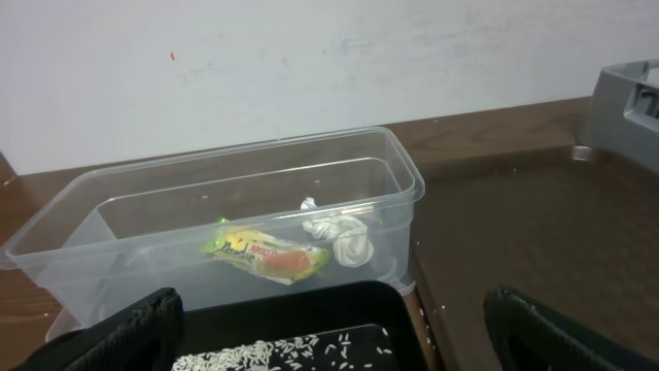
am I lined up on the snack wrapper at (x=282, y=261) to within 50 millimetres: No.
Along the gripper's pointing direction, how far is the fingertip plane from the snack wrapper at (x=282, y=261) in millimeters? About 140 millimetres along the axis.
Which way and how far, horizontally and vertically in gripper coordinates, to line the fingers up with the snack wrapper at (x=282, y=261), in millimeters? Move 38 millimetres to the left and 97 millimetres down.
